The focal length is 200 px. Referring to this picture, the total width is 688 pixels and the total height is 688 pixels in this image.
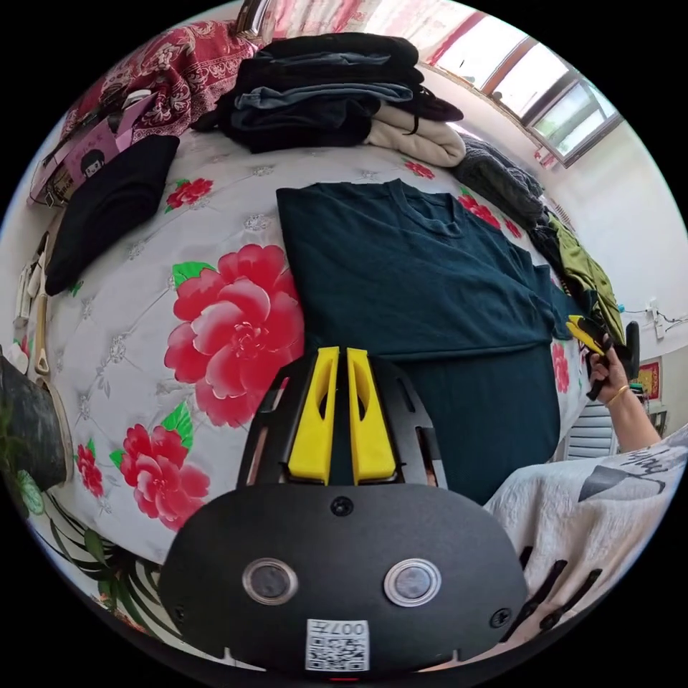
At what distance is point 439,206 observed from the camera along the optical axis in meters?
0.280

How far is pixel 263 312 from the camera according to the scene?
0.178m

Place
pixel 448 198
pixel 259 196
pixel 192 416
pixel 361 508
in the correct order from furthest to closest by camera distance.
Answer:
pixel 448 198 → pixel 259 196 → pixel 192 416 → pixel 361 508

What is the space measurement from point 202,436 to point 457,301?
312 millimetres

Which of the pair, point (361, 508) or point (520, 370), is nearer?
point (361, 508)

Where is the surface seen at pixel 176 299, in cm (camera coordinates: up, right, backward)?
(5.1, -17.3, -15.8)

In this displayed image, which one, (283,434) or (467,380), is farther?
(467,380)

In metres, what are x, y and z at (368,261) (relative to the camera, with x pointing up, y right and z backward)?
(0.095, 0.024, -0.206)

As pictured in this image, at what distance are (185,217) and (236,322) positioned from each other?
7.04 inches

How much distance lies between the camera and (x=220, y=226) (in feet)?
0.601

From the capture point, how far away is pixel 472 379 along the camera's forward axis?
21.6cm

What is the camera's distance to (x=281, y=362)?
17.4 cm

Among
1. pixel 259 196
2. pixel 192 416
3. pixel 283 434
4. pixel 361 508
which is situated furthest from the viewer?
pixel 259 196

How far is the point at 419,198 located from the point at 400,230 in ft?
0.384

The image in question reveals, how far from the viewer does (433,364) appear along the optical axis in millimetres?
205

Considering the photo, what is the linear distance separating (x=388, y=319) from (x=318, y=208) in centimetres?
14.9

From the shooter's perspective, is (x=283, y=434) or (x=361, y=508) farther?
(x=283, y=434)

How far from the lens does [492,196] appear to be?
34.2cm

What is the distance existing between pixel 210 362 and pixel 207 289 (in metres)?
0.074

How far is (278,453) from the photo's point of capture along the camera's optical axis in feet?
0.209

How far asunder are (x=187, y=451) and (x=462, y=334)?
318mm

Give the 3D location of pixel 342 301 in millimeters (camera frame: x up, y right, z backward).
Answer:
(47, -3, -191)

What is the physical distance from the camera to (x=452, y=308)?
22.0cm
